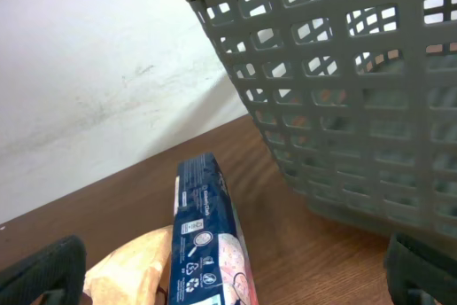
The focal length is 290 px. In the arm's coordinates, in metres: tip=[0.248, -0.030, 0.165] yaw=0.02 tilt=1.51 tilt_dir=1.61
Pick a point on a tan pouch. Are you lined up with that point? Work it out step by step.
Tan pouch: at (130, 268)
Spot straight below the gripper: below the image
Error right in the image ≈ -0.185 m
Error up in the image ≈ 0.142 m
Image right, in the arm's axes = (cos(yaw), sin(yaw)) = (cos(0.02), sin(0.02)) = (1.000, 0.020)
Image up, in the arm's axes = (-sin(yaw), cos(yaw)) = (-0.020, 1.000)
Move = error right × image right + error up × image up = -0.185 × (1.000, 0.020) + 0.142 × (-0.020, 1.000) = (-0.188, 0.138) m
Goal = tip + move = (0.248, -0.030) + (-0.188, 0.138) = (0.060, 0.108) m
Distance to move = √((-0.188)² + 0.138²) = 0.233 m
Lined up (within 0.02 m)? 0.233 ≥ 0.02, so no
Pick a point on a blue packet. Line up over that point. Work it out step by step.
Blue packet: at (210, 237)
Spot straight below the gripper: below the image
Error right in the image ≈ -0.072 m
Error up in the image ≈ 0.120 m
Image right, in the arm's axes = (cos(yaw), sin(yaw)) = (cos(0.02), sin(0.02)) = (1.000, 0.020)
Image up, in the arm's axes = (-sin(yaw), cos(yaw)) = (-0.020, 1.000)
Move = error right × image right + error up × image up = -0.072 × (1.000, 0.020) + 0.120 × (-0.020, 1.000) = (-0.074, 0.119) m
Goal = tip + move = (0.248, -0.030) + (-0.074, 0.119) = (0.174, 0.089) m
Distance to move = √((-0.074)² + 0.119²) = 0.140 m
Lined up before the move (within 0.02 m)? 0.140 ≥ 0.02, so no
